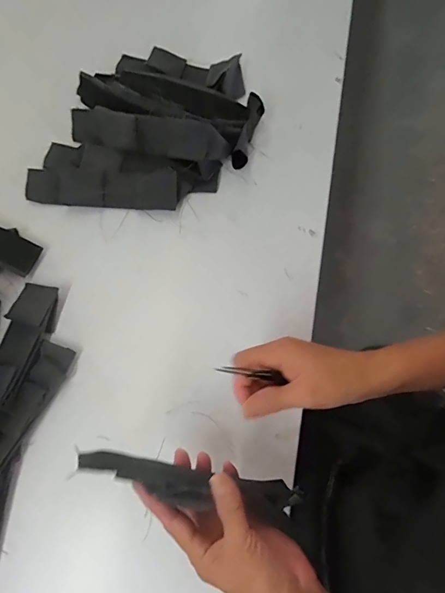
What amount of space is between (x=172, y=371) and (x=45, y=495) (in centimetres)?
17.8

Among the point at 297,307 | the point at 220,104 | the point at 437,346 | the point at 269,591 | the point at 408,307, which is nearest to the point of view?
the point at 269,591

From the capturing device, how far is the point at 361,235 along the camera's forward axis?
139.1cm

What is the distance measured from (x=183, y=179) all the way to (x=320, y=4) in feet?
1.75

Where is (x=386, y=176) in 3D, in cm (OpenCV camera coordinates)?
(57.8, -42.1, 138.4)

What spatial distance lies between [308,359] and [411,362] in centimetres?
8.6

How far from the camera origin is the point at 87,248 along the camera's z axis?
498mm

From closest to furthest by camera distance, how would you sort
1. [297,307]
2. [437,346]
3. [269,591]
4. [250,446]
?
[269,591], [437,346], [250,446], [297,307]

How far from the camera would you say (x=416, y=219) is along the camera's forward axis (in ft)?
4.57

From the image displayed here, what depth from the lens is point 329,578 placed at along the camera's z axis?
369 mm

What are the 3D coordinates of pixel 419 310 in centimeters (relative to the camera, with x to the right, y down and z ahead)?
(63.1, 4.5, 126.0)

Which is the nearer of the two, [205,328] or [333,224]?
[205,328]

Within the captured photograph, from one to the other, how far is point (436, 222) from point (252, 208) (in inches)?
44.22

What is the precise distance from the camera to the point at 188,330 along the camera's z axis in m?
0.45

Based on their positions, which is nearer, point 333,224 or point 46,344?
point 46,344

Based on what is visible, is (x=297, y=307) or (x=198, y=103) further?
(x=198, y=103)

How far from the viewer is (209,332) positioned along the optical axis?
0.45 metres

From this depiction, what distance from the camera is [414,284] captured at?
1290mm

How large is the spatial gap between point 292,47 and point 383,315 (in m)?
0.85

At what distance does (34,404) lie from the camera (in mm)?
409

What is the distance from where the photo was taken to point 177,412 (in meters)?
0.43

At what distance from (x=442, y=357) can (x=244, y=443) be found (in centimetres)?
21.5

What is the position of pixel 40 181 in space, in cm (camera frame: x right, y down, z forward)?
(-24.1, -15.2, 51.9)
